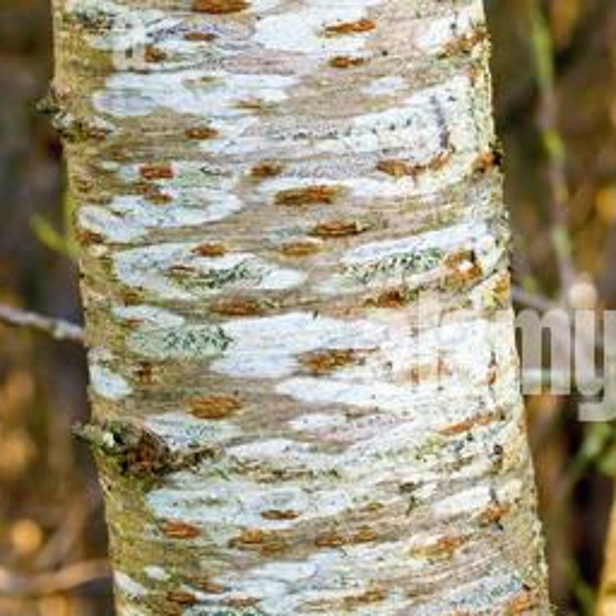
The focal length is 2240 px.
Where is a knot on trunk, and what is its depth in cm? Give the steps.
Position in the image: (135, 451)
Opposite edges: (73, 431), (198, 463)
Apparent size = sqrt((198 - 73)^2 + (463 - 431)^2) = 129 px
Real size ≈ 3.5 cm
Depth = focal length * real size / apparent size = 2240 * 3.5 / 129 = 60.8 cm
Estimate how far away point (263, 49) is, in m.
0.586
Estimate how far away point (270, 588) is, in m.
0.604
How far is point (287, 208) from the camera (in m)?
0.593
